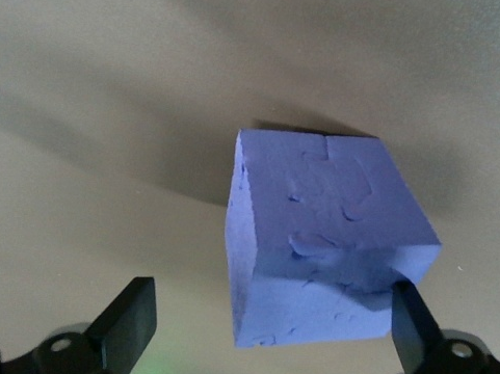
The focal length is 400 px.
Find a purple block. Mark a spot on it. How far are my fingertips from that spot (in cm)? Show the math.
Where the fingertips would meet: at (274, 301), depth ≈ 16.4 cm
Purple block: at (327, 226), depth ≈ 13.1 cm
Forward = object depth − fingertip depth = 13.1 − 16.4 = -3.3 cm
Right of the fingertips ≈ 2.0 cm
Down from the fingertips ≈ -3.7 cm
Straight-line distance = √(forward² + right² + down²) = √((-3.3)² + 2.0² + (-3.7)²) = 5.3 cm
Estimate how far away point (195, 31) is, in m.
0.153
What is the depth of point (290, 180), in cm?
14.4
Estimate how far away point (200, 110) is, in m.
0.173
